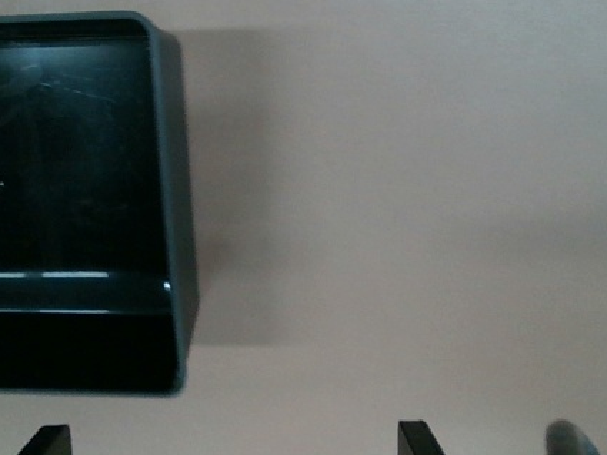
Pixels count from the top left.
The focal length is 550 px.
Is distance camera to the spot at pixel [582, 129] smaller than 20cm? no
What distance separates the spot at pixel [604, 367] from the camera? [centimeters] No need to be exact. That's 46cm.
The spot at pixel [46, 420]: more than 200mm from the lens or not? yes
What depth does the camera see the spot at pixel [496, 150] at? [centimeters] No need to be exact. 40cm, roughly.
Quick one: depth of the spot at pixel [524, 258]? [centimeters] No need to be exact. Approximately 43cm.
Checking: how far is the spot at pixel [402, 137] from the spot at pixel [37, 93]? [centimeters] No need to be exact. About 26cm.
